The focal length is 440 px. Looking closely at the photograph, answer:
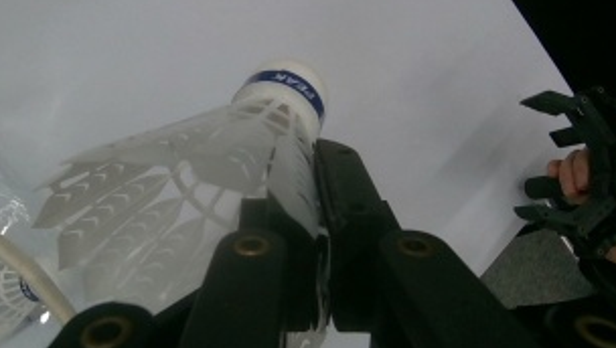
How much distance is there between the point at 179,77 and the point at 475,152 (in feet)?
1.029

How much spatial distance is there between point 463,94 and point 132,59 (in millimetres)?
340

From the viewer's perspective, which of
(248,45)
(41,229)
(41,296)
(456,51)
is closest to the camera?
(41,296)

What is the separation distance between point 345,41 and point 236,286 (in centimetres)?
39.9

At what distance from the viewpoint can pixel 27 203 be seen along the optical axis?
0.294 metres

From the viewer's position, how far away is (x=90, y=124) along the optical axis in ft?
1.046

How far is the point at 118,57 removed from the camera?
0.334m

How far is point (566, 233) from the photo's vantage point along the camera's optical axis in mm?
371

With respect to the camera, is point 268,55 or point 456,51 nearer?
point 268,55

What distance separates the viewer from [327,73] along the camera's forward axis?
41.7 centimetres

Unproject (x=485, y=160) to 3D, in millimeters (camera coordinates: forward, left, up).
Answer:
(484, -186, 15)

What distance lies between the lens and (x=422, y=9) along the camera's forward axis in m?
0.479

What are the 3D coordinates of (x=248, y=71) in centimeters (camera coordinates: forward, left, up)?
(38.2, 5.4, 9.1)

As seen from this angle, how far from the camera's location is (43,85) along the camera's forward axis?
30.7 centimetres

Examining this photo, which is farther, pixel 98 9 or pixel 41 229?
pixel 98 9

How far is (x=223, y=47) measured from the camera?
0.375 meters

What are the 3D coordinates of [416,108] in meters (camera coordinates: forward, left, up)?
(0.456, -0.109, 0.068)

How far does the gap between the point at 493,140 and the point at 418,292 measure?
47.0 cm

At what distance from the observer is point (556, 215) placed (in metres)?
0.362

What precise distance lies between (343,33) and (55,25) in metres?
0.258

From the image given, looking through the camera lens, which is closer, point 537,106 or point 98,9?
point 98,9

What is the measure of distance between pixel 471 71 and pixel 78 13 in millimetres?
398

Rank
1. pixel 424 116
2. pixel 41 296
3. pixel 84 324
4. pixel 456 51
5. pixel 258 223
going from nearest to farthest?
pixel 84 324 < pixel 258 223 < pixel 41 296 < pixel 424 116 < pixel 456 51
